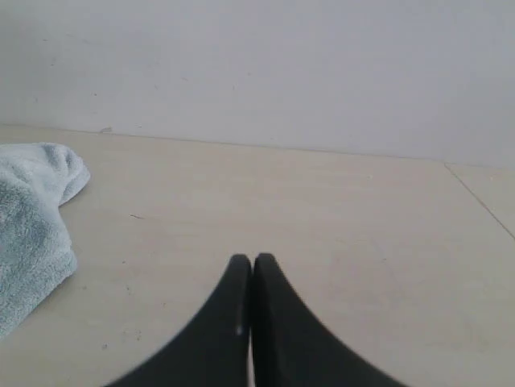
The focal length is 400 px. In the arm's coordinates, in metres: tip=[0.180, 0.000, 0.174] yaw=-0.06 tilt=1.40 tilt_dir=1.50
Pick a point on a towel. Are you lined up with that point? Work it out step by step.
Towel: pixel (31, 225)
Spot straight below the gripper: below the image
Offset right in the image ≈ -0.202 m
Offset up in the image ≈ 0.222 m
Image right, in the arm's axes = (cos(yaw), sin(yaw)) = (cos(-0.06), sin(-0.06)) = (0.998, -0.060)
Image up, in the arm's axes = (-sin(yaw), cos(yaw)) = (0.060, 0.998)
Move = offset right × image right + offset up × image up = -0.202 × (0.998, -0.060) + 0.222 × (0.060, 0.998) = (-0.188, 0.234) m
Goal = tip + move = (0.180, 0.000) + (-0.188, 0.234) = (-0.008, 0.234) m
Distance to move = √((-0.188)² + 0.234²) = 0.300 m
Lined up (within 0.02 m)? 0.300 ≥ 0.02, so no
